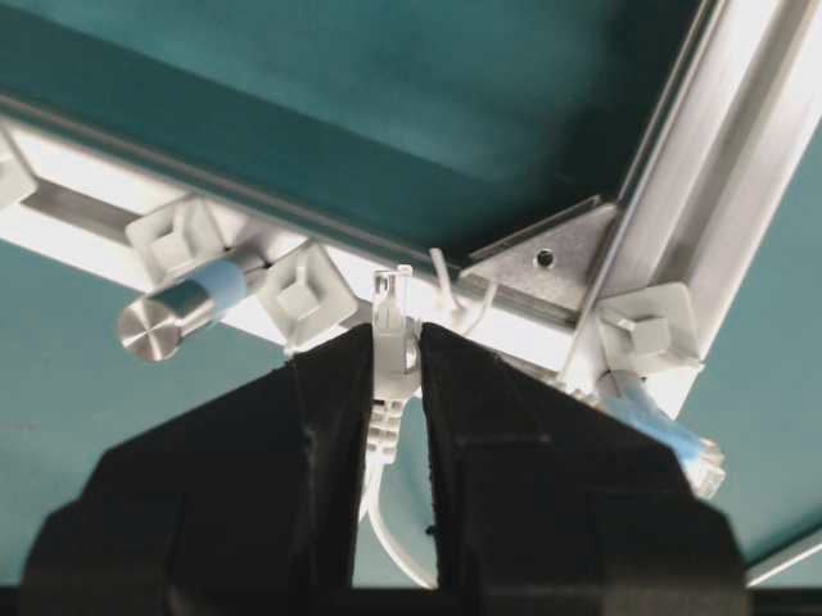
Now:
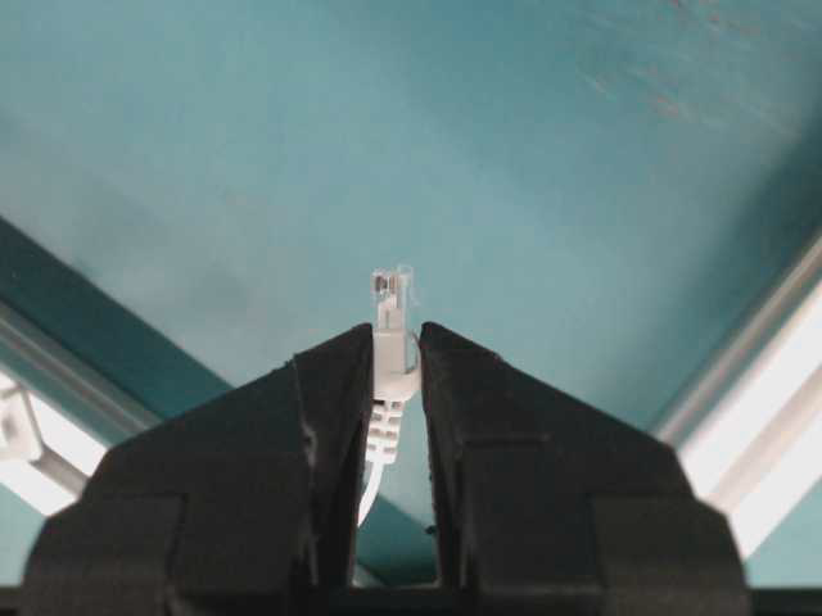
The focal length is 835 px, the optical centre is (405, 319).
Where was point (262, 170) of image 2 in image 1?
out of view
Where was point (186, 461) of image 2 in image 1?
on the gripper
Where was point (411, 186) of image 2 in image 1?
out of view
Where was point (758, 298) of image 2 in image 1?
out of view
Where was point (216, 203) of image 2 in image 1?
out of view
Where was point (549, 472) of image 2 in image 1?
on the gripper
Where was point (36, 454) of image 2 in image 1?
[34, 188]
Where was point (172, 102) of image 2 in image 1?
out of view
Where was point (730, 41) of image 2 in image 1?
out of view
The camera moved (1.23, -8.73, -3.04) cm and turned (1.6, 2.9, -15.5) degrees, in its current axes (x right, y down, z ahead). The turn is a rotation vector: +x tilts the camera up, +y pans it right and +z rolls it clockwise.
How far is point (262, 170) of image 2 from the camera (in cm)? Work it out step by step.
In image 1: out of view, so can't triangulate
Estimated depth ≈ 24.1 cm
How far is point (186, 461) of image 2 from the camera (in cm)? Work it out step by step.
In image 1: it moves with the camera, so can't triangulate
Estimated depth ≈ 8.2 cm
